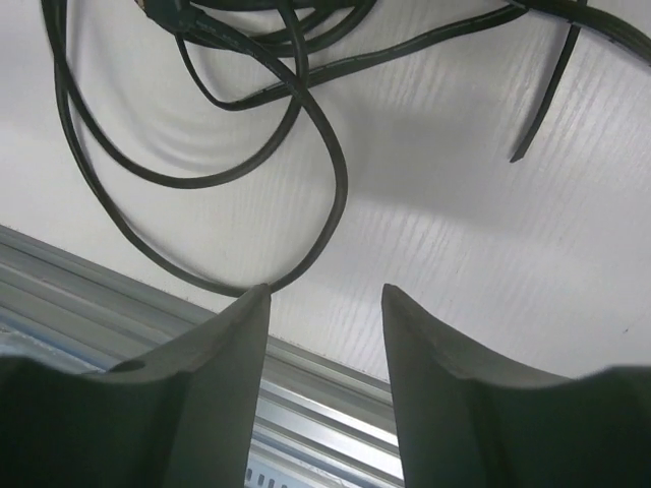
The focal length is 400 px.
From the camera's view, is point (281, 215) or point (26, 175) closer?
point (281, 215)

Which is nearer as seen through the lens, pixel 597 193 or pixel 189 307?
pixel 597 193

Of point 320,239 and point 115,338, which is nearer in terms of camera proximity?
point 320,239

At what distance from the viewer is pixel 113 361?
31.5 centimetres

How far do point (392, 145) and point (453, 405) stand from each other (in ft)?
0.462

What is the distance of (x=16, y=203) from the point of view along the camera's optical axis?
27.3 cm

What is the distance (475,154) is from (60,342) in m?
0.351

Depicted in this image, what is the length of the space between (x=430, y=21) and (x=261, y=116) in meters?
0.087

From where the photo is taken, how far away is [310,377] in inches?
10.29

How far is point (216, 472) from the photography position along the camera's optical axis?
0.080m

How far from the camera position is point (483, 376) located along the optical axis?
64 millimetres

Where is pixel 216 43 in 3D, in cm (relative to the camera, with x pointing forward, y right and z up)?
(18.2, -5.3, 9.2)

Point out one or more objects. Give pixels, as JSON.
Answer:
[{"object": "black cables", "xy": [342, 189]}]

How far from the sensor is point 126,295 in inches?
11.01

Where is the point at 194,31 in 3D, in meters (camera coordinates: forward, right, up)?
(0.180, -0.063, 0.096)

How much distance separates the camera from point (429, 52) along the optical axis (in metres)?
0.165

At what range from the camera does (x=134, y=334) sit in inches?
11.58

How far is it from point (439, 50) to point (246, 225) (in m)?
0.131
